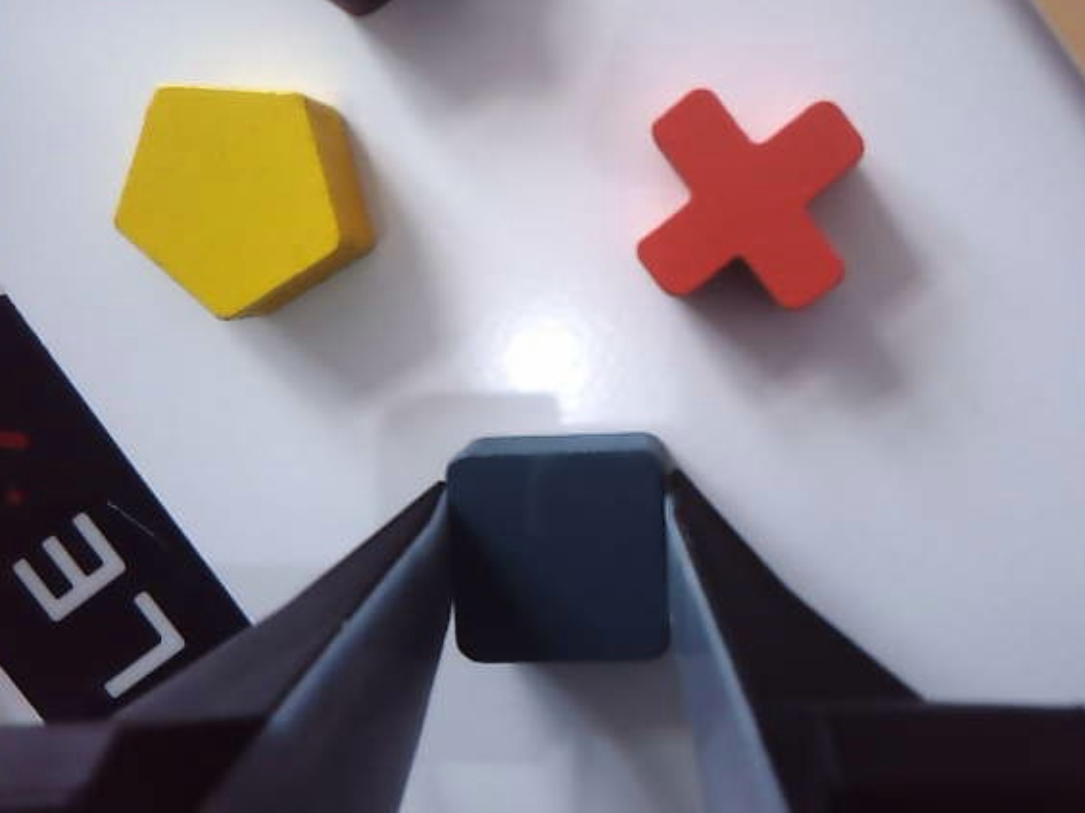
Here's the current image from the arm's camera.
For my lab report, what is the width of the yellow pentagon? Use centimeters. Leave out the unit. Answer: 3.6
